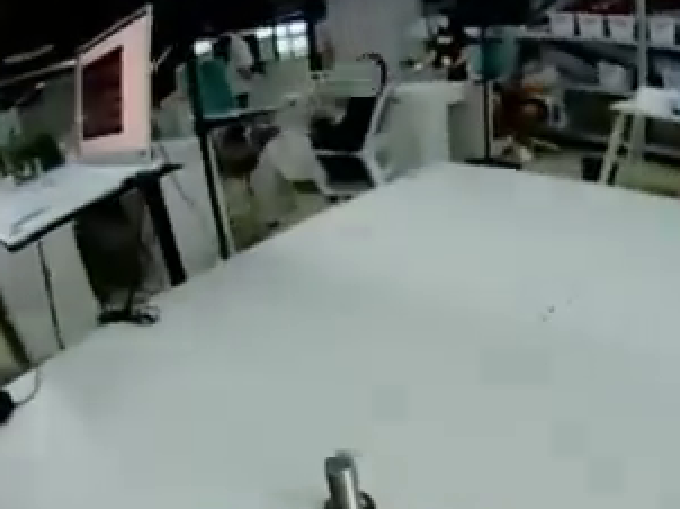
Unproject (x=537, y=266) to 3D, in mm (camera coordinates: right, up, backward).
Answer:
(270, -12, -615)

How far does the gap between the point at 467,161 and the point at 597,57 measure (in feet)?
7.177

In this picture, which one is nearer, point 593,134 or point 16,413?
point 16,413

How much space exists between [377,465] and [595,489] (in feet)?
0.559

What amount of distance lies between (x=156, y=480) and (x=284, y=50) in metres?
6.337

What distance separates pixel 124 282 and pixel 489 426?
219.3 centimetres

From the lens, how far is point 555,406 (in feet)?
1.209

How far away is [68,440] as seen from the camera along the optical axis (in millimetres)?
392

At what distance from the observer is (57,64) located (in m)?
4.405

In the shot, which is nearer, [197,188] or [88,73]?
[88,73]

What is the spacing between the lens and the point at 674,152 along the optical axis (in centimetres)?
383.2

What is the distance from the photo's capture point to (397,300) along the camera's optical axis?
574 mm

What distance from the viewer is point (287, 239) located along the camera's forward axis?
0.809m

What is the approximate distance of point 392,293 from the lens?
1.934 ft

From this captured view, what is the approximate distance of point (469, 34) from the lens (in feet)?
13.595

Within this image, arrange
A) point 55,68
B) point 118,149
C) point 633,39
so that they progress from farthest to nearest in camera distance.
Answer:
point 55,68 > point 633,39 > point 118,149

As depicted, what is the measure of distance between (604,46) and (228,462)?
556.0 cm

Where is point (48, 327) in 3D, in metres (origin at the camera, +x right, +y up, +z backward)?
(-1.379, -0.311, -1.929)

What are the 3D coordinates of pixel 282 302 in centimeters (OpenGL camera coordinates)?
(-7.3, -6.1, -60.5)

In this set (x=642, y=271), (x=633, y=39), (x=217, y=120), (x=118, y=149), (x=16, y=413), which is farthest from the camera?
(x=633, y=39)

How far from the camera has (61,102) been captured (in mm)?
4556

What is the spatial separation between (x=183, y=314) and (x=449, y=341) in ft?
1.139

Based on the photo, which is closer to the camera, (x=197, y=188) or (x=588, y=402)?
(x=588, y=402)
